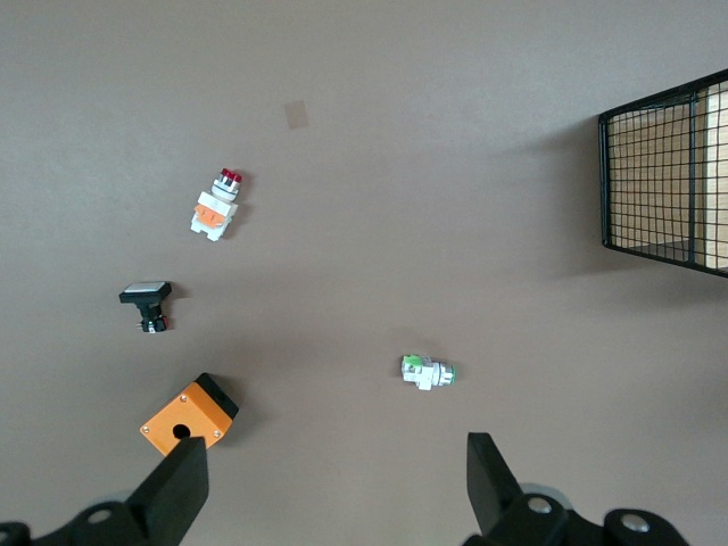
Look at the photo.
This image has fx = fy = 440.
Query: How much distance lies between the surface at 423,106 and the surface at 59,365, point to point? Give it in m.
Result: Looks like 0.571 m.
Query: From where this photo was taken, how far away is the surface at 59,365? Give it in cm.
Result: About 57.8 cm from the camera.
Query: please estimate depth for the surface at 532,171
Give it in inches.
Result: Depth: 20.4 in.
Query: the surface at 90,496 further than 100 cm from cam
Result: No.
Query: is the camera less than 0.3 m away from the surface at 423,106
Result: No.
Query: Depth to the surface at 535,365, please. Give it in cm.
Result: 56.6 cm or so.
